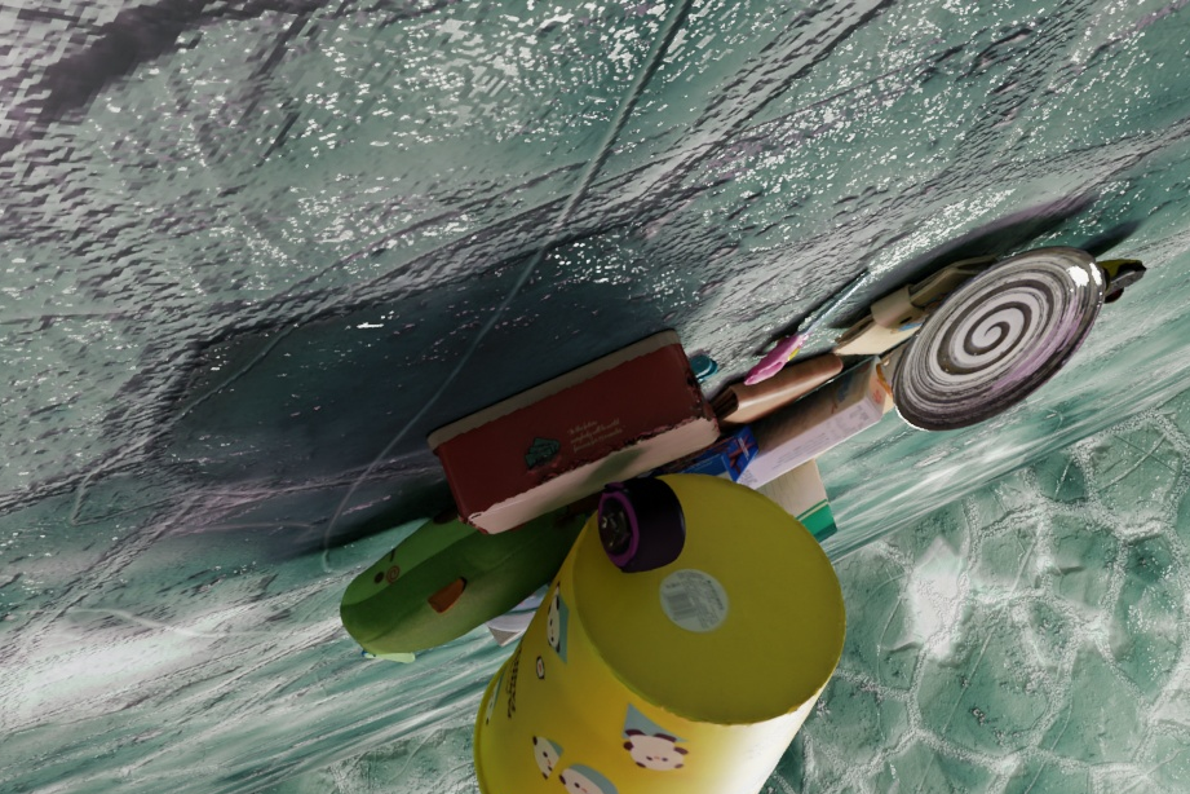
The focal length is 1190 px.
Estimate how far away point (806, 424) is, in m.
1.011
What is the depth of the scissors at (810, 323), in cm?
81.4
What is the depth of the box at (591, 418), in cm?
74.6
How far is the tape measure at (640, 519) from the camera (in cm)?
71.5
